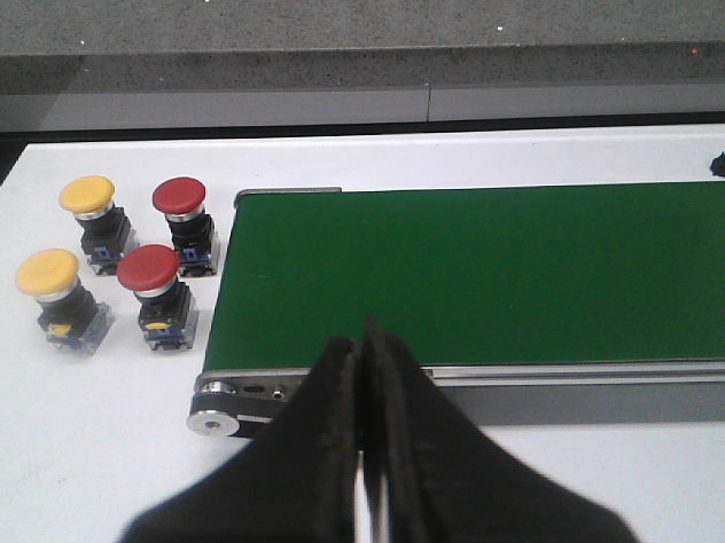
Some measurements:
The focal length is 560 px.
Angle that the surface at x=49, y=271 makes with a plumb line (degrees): 87 deg
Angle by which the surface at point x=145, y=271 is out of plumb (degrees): 89 deg
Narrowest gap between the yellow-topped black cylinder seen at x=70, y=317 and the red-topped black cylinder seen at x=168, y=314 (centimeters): 2.8 cm
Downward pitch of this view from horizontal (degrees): 49 deg
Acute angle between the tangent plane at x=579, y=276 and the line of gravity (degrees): 90 deg
